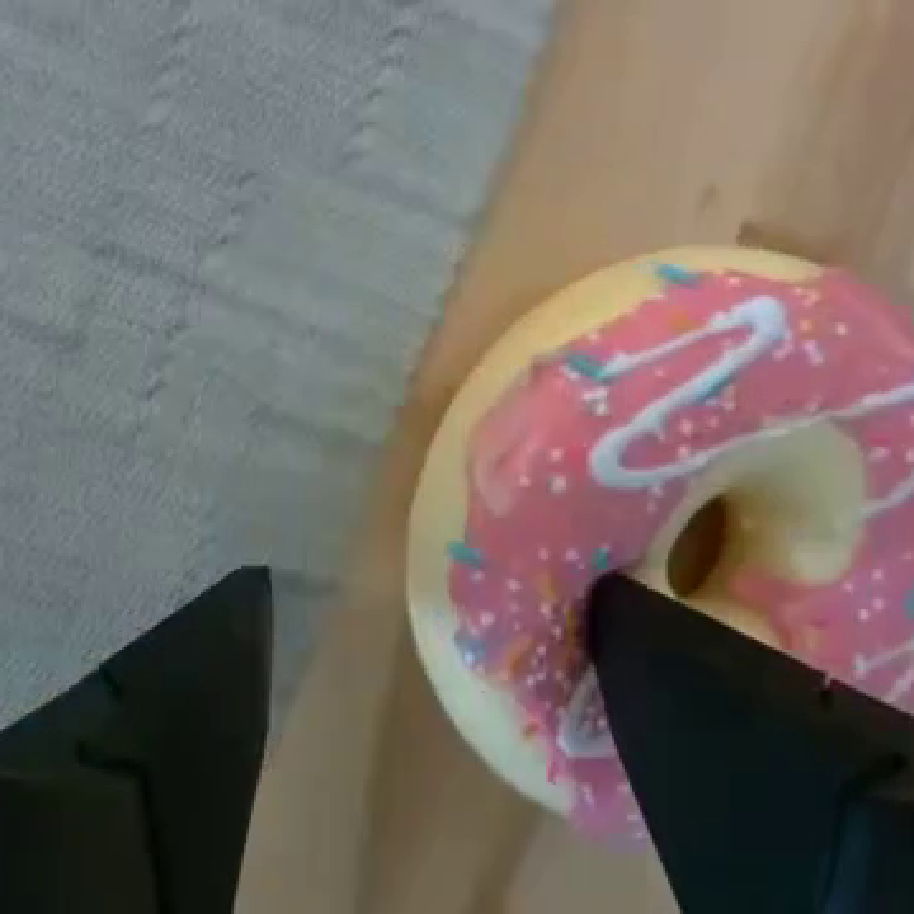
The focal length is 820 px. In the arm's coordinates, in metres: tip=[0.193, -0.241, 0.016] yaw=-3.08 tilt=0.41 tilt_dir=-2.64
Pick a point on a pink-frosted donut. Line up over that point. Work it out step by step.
Pink-frosted donut: pixel (745, 483)
Where the gripper would land: (446, 608)
Offset right in the image ~ 0.043 m
Offset up in the image ~ 0.015 m
Image right, in the arm's axes = (cos(yaw), sin(yaw)) = (cos(-3.08), sin(-3.08)) = (-0.998, -0.062)
Image up, in the arm's axes = (-sin(yaw), cos(yaw)) = (0.062, -0.998)
Move = offset right * image right + offset up * image up = 0.043 * (-0.998, -0.062) + 0.015 * (0.062, -0.998) = (-0.042, -0.018) m
New position = tip + move = (0.193, -0.241) + (-0.042, -0.018) = (0.151, -0.259) m
Length of the move = sqrt((-0.042)**2 + (-0.018)**2) = 0.046 m
Lined up already (within 0.02 m)? 0.046 >= 0.02, so no
